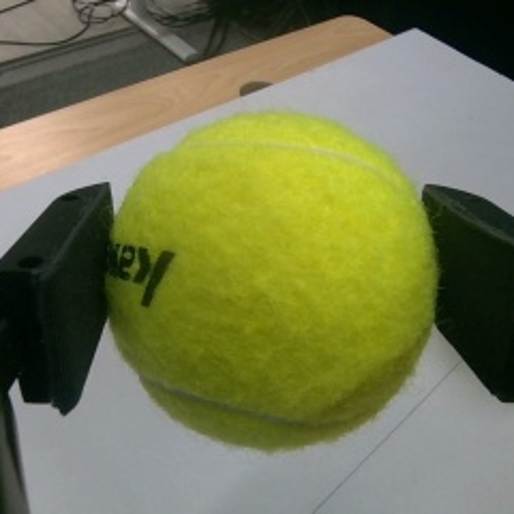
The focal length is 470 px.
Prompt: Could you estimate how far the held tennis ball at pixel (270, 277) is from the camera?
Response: Maybe 7.9 cm.

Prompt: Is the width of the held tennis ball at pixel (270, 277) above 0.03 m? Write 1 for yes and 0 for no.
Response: 1

